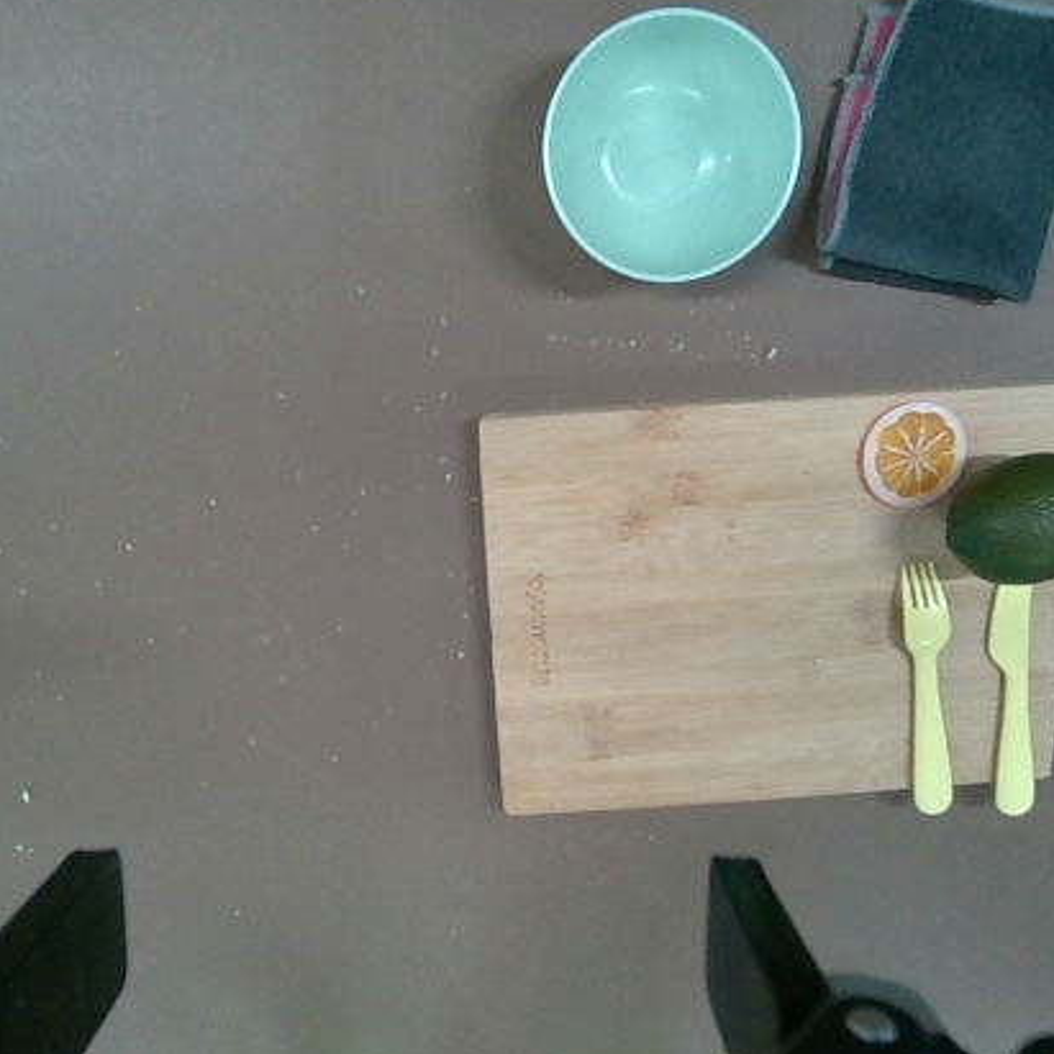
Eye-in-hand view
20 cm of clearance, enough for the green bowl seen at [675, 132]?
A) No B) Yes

B

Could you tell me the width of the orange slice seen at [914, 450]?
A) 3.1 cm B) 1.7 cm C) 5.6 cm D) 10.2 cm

C

